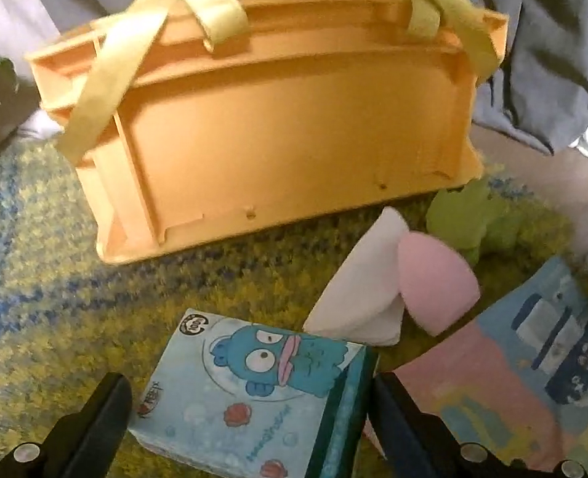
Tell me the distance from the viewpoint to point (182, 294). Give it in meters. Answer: 0.202
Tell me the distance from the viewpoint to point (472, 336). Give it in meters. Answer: 0.169
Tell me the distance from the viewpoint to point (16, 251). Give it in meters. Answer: 0.238
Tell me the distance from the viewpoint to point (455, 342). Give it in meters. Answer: 0.168
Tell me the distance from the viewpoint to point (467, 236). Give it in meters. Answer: 0.199
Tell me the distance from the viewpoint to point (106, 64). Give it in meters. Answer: 0.137
